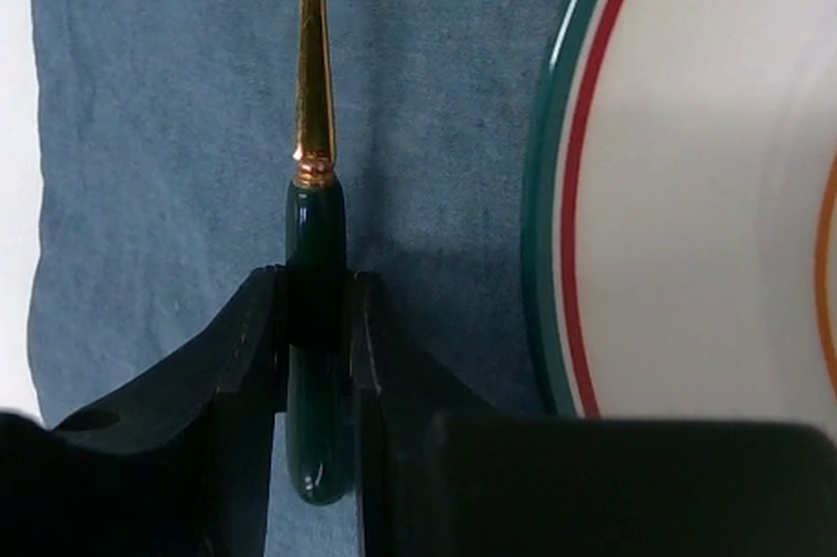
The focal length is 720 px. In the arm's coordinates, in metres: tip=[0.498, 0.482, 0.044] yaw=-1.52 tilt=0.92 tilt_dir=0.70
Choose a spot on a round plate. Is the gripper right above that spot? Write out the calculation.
Round plate: at (718, 242)
Spot straight below the gripper: (341, 279)
Gap right in the image ≈ 0.072 m
Gap up in the image ≈ 0.020 m
Image right, in the arm's axes = (cos(yaw), sin(yaw)) = (cos(-1.52), sin(-1.52)) = (0.051, -0.999)
Image up, in the arm's axes = (-sin(yaw), cos(yaw)) = (0.999, 0.051)
Move = gap right · image right + gap up · image up = 0.072 · (0.051, -0.999) + 0.020 · (0.999, 0.051) = (0.024, -0.071) m
New position = tip + move = (0.498, 0.482) + (0.024, -0.071) = (0.522, 0.411) m
Length of the move = √(0.024² + (-0.071)²) = 0.075 m
Lined up (within 0.02 m)? 0.075 ≥ 0.02, so no
